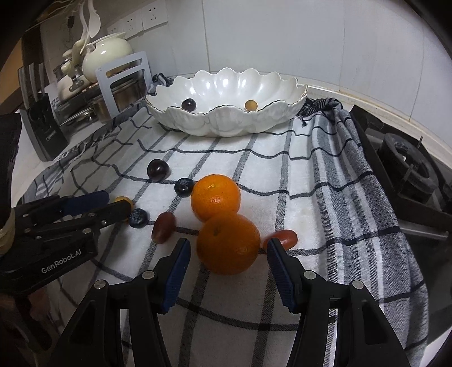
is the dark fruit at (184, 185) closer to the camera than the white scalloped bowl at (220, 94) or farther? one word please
Closer

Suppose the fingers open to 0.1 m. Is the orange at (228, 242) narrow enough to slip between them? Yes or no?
Yes

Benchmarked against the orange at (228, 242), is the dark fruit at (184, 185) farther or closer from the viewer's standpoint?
Farther

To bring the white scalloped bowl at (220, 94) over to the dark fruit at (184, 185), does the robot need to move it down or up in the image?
Down

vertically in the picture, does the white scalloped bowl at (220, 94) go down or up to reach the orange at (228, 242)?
Down

